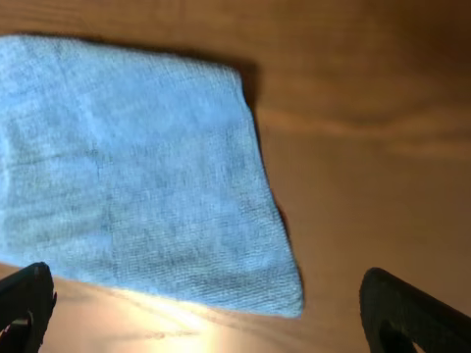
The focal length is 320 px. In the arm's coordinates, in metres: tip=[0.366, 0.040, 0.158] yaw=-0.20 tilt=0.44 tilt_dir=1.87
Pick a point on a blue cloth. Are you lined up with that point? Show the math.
Blue cloth: at (116, 184)
Going straight down, the gripper lands at: (250, 209)
Gap right in the image ≈ -0.119 m
Gap up in the image ≈ 0.017 m
Image right, in the arm's axes = (cos(yaw), sin(yaw)) = (cos(-0.20), sin(-0.20)) = (0.980, -0.199)
Image up, in the arm's axes = (-sin(yaw), cos(yaw)) = (0.199, 0.980)
Move = gap right × image right + gap up × image up = -0.119 × (0.980, -0.199) + 0.017 × (0.199, 0.980) = (-0.113, 0.040) m
New position = tip + move = (0.366, 0.040) + (-0.113, 0.040) = (0.253, 0.080) m
Length of the move = √((-0.113)² + 0.040²) = 0.120 m
Lined up (within 0.02 m)? 0.120 ≥ 0.02, so no
